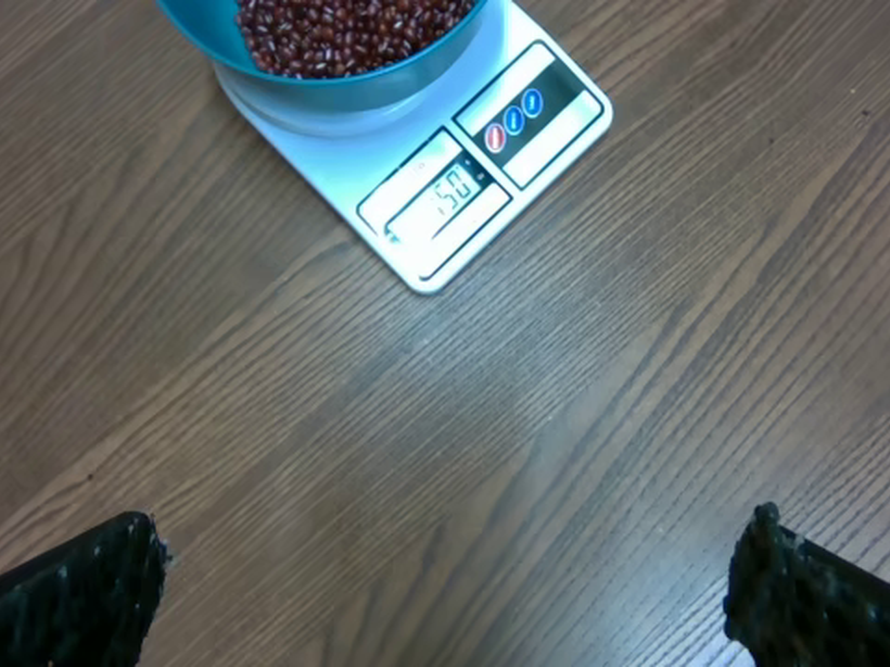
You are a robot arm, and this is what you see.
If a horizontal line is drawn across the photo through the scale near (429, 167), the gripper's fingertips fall below it.
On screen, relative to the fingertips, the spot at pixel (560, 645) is lower.
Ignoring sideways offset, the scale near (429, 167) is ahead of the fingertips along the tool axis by 26.4 cm.
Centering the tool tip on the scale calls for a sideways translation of 1.4 cm left.
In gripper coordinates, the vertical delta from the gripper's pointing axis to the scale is 1.0 cm up.
